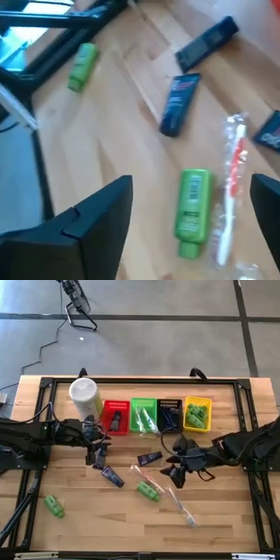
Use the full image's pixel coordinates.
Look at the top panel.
[INFO] the green bottle near (191, 211)_width: 3.7 cm
[INFO] true length of the green bottle near (191, 211): 9.7 cm
